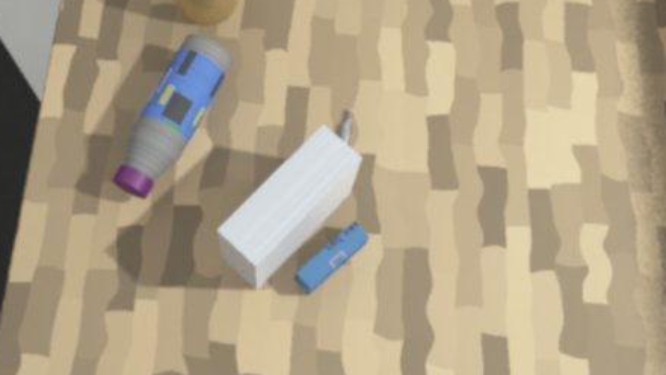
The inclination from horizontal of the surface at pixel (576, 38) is 0 degrees.
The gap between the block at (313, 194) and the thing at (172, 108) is 2.9 inches.
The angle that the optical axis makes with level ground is 70 degrees.
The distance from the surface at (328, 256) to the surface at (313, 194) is 2.6 inches.
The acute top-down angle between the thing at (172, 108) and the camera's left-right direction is 66 degrees.
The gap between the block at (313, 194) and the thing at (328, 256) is 0.6 inches.
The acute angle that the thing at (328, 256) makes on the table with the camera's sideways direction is 43 degrees.
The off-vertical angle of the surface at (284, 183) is 90 degrees.
